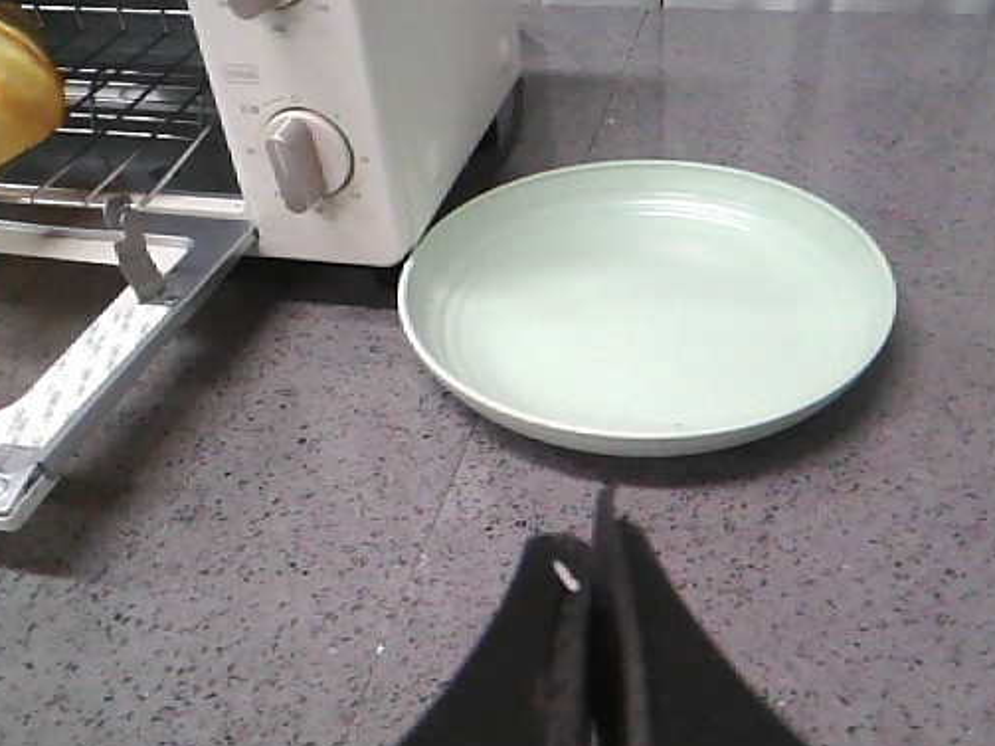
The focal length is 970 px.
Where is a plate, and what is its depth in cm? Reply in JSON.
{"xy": [618, 307], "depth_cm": 41.5}
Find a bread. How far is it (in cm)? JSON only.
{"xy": [2, 86], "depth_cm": 36.9}
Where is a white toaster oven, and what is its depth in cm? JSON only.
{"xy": [287, 64], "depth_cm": 35.4}
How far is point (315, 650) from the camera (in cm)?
28.8
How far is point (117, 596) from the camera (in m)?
0.31
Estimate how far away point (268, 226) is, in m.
0.40
